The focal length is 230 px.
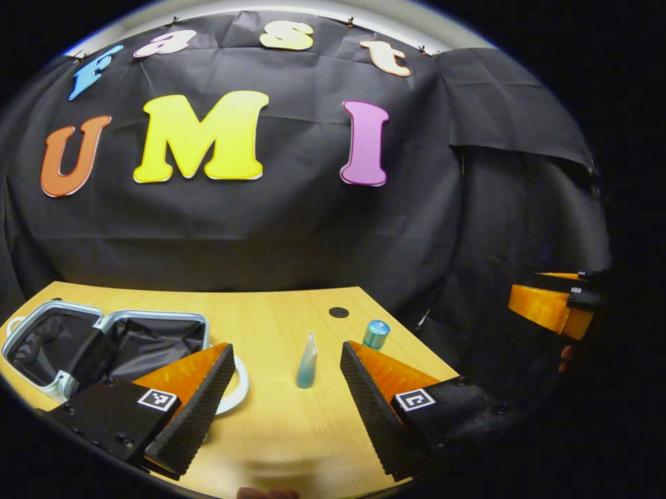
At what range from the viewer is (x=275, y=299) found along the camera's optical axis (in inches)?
21.80

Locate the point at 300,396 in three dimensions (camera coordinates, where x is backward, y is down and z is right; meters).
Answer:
(-0.273, 0.263, -0.039)

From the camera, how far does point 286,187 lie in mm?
505

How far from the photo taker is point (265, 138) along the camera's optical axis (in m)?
0.446

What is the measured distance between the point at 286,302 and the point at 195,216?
339 mm

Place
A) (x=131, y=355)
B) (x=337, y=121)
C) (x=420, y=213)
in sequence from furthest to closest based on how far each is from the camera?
(x=420, y=213)
(x=337, y=121)
(x=131, y=355)

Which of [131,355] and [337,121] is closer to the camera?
[131,355]

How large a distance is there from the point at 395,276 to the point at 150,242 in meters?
0.743

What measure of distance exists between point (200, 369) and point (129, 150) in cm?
61.5

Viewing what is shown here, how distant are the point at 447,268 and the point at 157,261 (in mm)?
944

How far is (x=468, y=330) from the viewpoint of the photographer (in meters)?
0.655

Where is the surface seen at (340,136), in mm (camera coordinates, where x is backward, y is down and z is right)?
(-511, -338, 34)

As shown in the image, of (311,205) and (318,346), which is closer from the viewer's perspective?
(318,346)

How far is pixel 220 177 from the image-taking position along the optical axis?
1.437 feet

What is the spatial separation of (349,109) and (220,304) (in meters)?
0.688

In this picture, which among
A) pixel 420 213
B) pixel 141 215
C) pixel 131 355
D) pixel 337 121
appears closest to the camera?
pixel 131 355

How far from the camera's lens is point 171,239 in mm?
436

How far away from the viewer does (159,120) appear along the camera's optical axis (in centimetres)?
32.4

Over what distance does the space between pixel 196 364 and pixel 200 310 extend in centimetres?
43.6

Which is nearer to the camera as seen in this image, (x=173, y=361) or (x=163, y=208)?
(x=173, y=361)

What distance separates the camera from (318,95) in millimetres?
456

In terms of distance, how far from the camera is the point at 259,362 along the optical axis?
33.0 cm

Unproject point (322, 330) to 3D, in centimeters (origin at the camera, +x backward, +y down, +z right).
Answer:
(-45.8, 20.5, -1.7)
